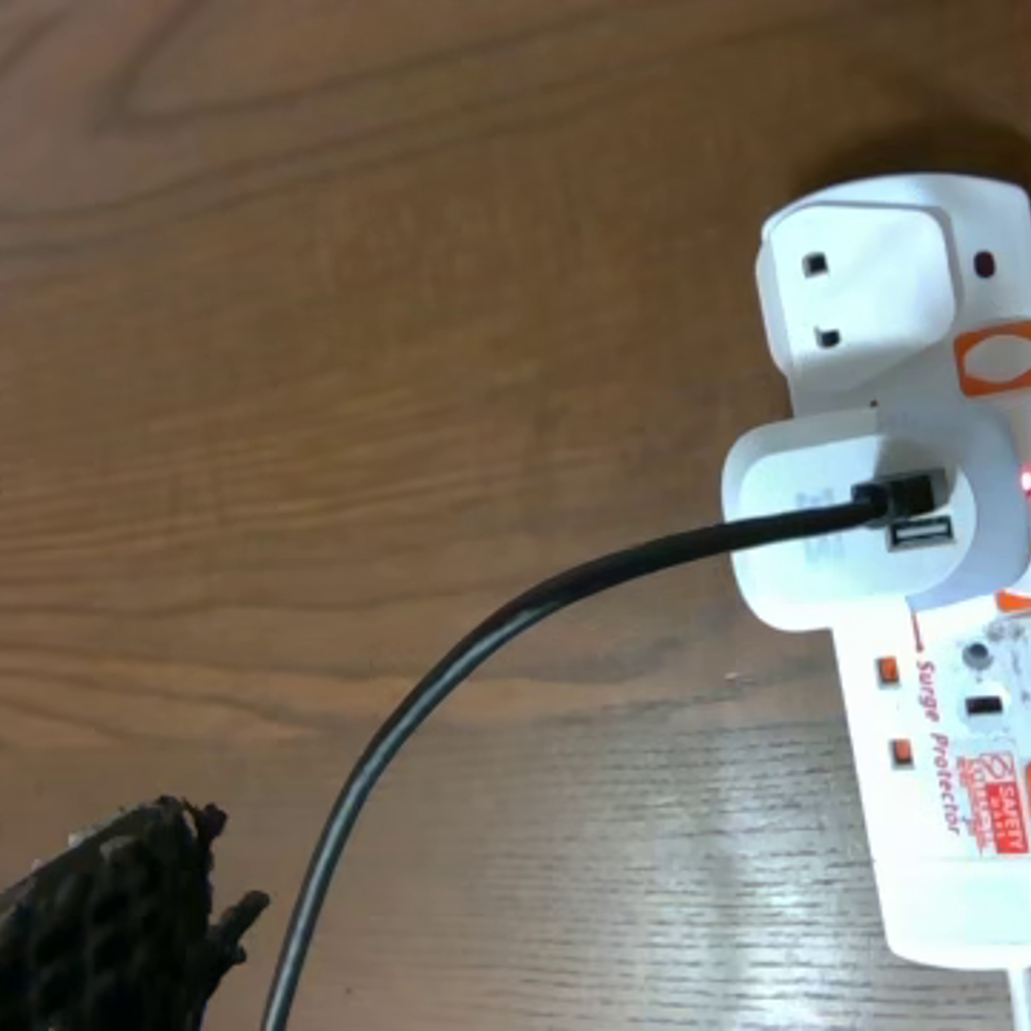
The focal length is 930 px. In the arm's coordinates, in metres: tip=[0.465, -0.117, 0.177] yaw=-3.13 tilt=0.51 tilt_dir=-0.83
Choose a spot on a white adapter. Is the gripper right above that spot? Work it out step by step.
White adapter: at (903, 282)
Going straight down, the gripper lands at: (832, 629)
Offset right in the picture: about 0.013 m
Offset up in the picture: about 0.084 m
Picture right, in the arm's axes = (cos(yaw), sin(yaw)) = (cos(-3.13), sin(-3.13)) = (-1.000, -0.012)
Picture up, in the arm's axes = (-sin(yaw), cos(yaw)) = (0.012, -1.000)
Move = offset right * picture right + offset up * picture up = 0.013 * (-1.000, -0.012) + 0.084 * (0.012, -1.000) = (-0.012, -0.084) m
Target = tip + move = (0.465, -0.117) + (-0.012, -0.084) = (0.453, -0.201) m
Distance to move = sqrt((-0.012)^2 + (-0.084)^2) = 0.085 m
Lined up (within 0.02 m)? 0.085 >= 0.02, so no
